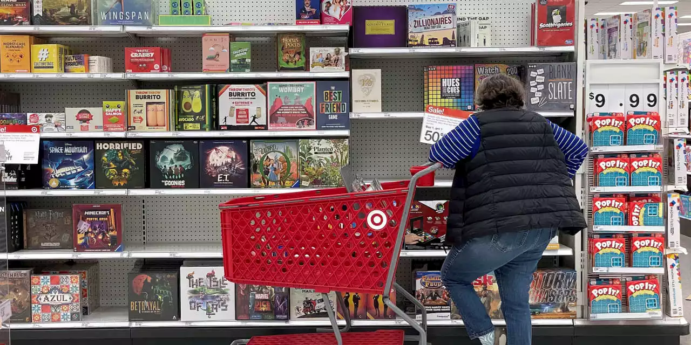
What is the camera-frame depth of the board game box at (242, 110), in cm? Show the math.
Edge pixels: (218, 107), (266, 107)
Actual size parallel to the image plane ≈ 29.7 cm
Size in the image = 266 − 218 = 48 px
Focal length ≈ 600 px
Depth = focal length × actual size / size in the image = 600 × 29.7 / 48 = 371.2 cm
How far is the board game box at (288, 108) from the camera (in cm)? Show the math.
Edge pixels: (267, 105), (315, 105)
Actual size parallel to the image plane ≈ 29.4 cm
Size in the image = 315 − 267 = 48 px
Depth = focal length × actual size / size in the image = 600 × 29.4 / 48 = 367.5 cm
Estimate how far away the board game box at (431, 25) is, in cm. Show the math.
Edge pixels: (407, 25), (456, 25)
Actual size parallel to the image plane ≈ 29.8 cm
Size in the image = 456 − 407 = 49 px
Depth = focal length × actual size / size in the image = 600 × 29.8 / 49 = 364.9 cm
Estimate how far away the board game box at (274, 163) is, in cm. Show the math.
Edge pixels: (250, 163), (298, 163)
Actual size parallel to the image plane ≈ 29.5 cm
Size in the image = 298 − 250 = 48 px
Depth = focal length × actual size / size in the image = 600 × 29.5 / 48 = 368.8 cm
